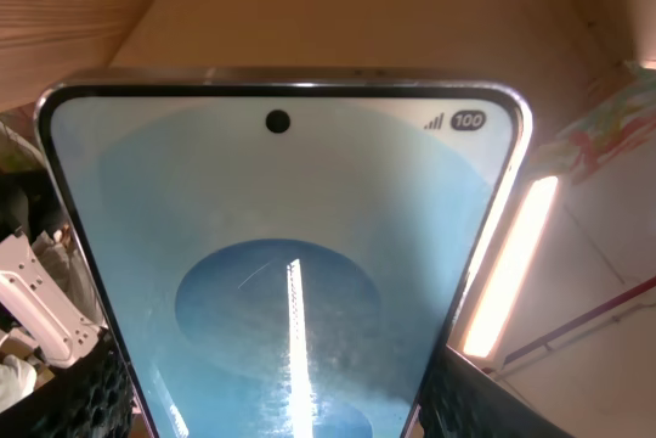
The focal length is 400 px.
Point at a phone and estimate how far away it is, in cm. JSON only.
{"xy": [283, 198], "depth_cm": 6.3}
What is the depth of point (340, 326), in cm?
7.8
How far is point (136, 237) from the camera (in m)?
0.068
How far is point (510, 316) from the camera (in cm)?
186.1
